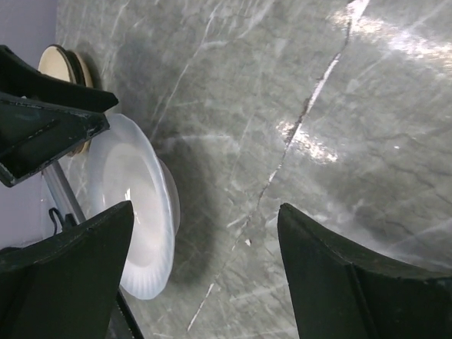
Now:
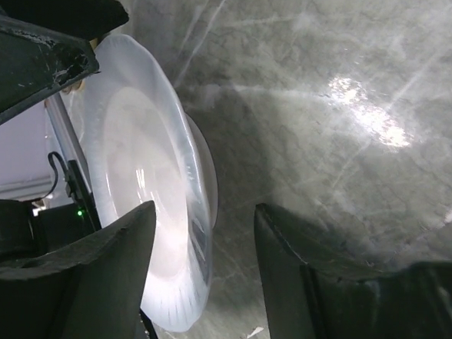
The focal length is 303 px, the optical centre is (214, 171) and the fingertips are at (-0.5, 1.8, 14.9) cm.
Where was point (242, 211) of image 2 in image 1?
[193, 208]
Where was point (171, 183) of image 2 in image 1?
[149, 202]
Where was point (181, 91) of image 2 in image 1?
[153, 144]
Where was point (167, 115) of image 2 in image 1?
[146, 153]
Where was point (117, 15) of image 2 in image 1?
[111, 100]
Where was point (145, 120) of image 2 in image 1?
[131, 163]
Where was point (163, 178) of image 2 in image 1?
[143, 200]
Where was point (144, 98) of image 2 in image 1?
[131, 148]
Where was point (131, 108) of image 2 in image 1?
[123, 156]
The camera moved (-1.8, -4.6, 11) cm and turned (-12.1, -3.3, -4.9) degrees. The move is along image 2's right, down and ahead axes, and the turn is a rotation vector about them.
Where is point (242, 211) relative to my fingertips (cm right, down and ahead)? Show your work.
Same point in image 1: (193, 208)
Lens distortion: small
Corrected for the turn = (193, 208) rotated by (12.1, 3.3, 4.9) degrees = (210, 143)
Shift in y = 143 - 211 = -68 px
Pixels from centre = 143 - 171 = -28 px
Depth = (focal length * move down - pixels from centre * move ahead) / shift = (303 * (-4.6) - (-28) * 11) / (-68) = (-1393.8 - (-308)) / (-68) = -1085.8 / (-68) = 16.0 cm
Right of the camera = (x - centre x) * depth / focal length = (242 - 214) * 16.0 / 303 = 1.5 cm
Down from the camera = (y - centre y) * depth / focal length = (211 - 171) * 16.0 / 303 = 2.1 cm
Offset = (right, down, depth) - fingertips = (1.5, 2.1, 16.0) - (-0.5, 1.8, 14.9) = (2.0, 0.3, 1.1) cm
Would the fingertips close on that exact spot? maybe
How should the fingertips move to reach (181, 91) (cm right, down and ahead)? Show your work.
Same point in image 1: (153, 144)
Lens distortion: small, but the point shifts too little to triangulate reliably
Estimated depth: about 19.2 cm
Right of the camera = (x - centre x) * depth / focal length = (181 - 214) * 19.2 / 303 = -2.1 cm
Down from the camera = (y - centre y) * depth / focal length = (91 - 171) * 19.2 / 303 = -5.1 cm
Offset = (right, down, depth) - fingertips = (-2.1, -5.1, 19.2) - (-0.5, 1.8, 14.9) = (-1.6, -6.9, 4.3) cm
Would the fingertips close on that exact spot? no
